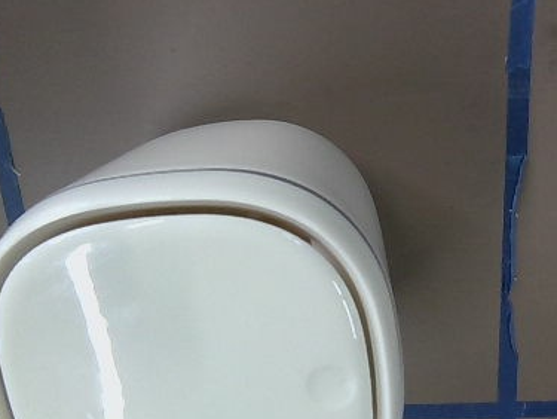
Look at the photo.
Does pixel (x=213, y=27) fall at a range of less than 30 inches from the camera? Write 1 for yes and 0 for no.

1

From the camera's viewpoint, is pixel (x=238, y=72) closer in than pixel (x=28, y=416)? Write 1 for yes and 0 for no.

0

Would you say pixel (x=315, y=36) sits under 19 inches away from the camera? Write 1 for yes and 0 for no.

1

Report the depth value at pixel (x=290, y=83). I need it in inches.

12.4

What distance is pixel (x=522, y=407) from the camera at, in inches?

13.8

How far does pixel (x=79, y=100) lie from the point of view of this shot, in inches?

12.9

